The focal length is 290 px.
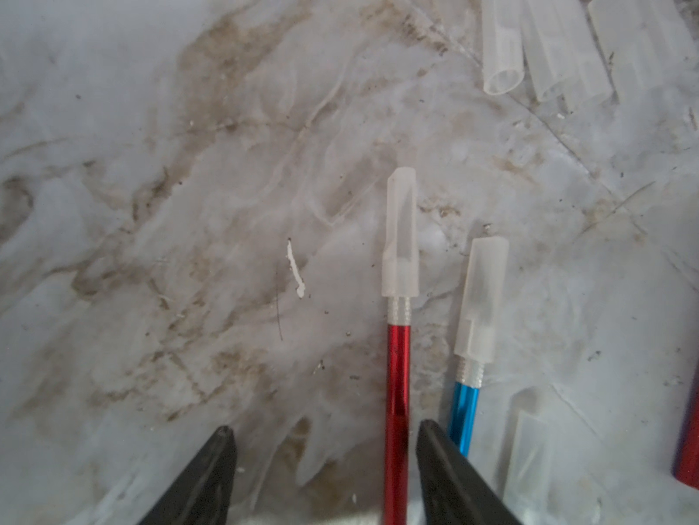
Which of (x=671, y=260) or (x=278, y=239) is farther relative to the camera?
(x=671, y=260)

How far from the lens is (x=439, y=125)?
116 mm

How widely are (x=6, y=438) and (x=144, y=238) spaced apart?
7.0 centimetres

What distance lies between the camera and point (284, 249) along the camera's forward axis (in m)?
0.101

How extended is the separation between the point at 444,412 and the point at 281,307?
0.069m

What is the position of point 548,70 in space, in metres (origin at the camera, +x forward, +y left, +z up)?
(0.127, -0.078, 0.071)

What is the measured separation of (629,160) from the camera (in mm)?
134

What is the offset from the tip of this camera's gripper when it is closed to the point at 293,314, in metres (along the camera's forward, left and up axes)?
(0.007, 0.011, 0.037)

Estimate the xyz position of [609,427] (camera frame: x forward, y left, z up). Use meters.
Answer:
(0.124, -0.101, -0.061)

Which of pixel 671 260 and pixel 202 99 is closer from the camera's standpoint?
pixel 202 99

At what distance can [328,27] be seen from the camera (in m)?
0.109

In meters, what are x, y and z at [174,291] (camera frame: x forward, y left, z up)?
(0.092, 0.058, -0.009)

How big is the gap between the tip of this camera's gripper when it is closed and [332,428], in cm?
0.8

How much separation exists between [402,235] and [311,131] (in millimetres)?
48

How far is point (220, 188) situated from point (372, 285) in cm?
6.1

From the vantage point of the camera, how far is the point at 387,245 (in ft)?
0.357

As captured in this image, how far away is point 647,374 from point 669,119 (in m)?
0.100

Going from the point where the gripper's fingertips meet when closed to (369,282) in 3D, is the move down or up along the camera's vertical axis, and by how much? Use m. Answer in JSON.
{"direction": "up", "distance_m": 0.046}

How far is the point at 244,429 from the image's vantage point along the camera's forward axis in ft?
0.308

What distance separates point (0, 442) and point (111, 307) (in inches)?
1.93

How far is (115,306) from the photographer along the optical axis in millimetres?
88

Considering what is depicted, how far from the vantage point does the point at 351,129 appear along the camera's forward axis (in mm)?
109

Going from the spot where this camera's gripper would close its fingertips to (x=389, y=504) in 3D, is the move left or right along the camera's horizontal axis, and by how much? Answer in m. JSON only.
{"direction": "right", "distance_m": 0.022}

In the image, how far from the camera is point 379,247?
0.108 metres

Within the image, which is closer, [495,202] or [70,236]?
[70,236]
